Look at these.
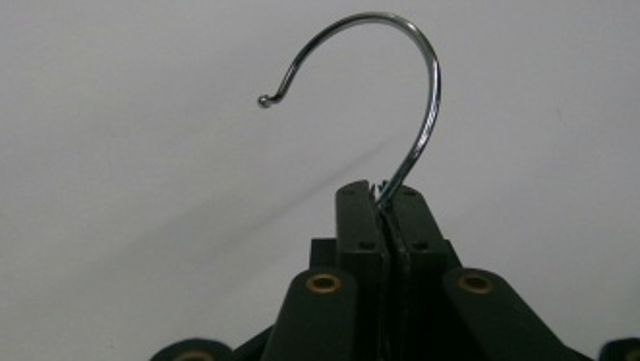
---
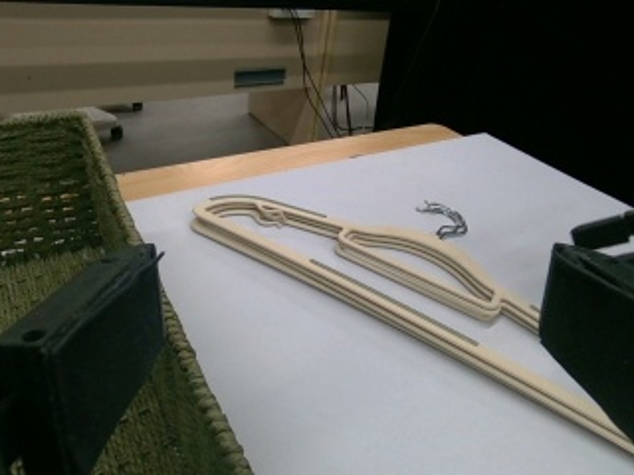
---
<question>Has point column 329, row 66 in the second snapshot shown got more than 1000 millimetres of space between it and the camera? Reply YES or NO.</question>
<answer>YES</answer>
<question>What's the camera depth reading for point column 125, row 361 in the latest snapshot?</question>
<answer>The distance from the camera to point column 125, row 361 in the latest snapshot is 76 millimetres.</answer>
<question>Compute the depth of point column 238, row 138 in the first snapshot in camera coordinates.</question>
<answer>Point column 238, row 138 in the first snapshot is at a depth of 177 millimetres.</answer>
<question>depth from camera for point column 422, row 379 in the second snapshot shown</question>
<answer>The distance from the camera to point column 422, row 379 in the second snapshot shown is 312 millimetres.</answer>
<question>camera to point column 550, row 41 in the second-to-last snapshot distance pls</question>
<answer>The image puts point column 550, row 41 in the second-to-last snapshot at a depth of 229 millimetres.</answer>
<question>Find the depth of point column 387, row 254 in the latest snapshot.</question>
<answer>Seen from the camera, point column 387, row 254 in the latest snapshot lies at a depth of 428 millimetres.</answer>
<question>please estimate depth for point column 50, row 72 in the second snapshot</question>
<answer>From where the picture was taken, point column 50, row 72 in the second snapshot is about 1231 millimetres away.</answer>
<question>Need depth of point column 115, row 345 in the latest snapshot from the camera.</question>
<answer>Seen from the camera, point column 115, row 345 in the latest snapshot lies at a depth of 73 millimetres.</answer>
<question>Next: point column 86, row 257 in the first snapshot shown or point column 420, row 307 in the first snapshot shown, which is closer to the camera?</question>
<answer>Between point column 86, row 257 in the first snapshot shown and point column 420, row 307 in the first snapshot shown, the one more in the foreground is point column 420, row 307 in the first snapshot shown.</answer>
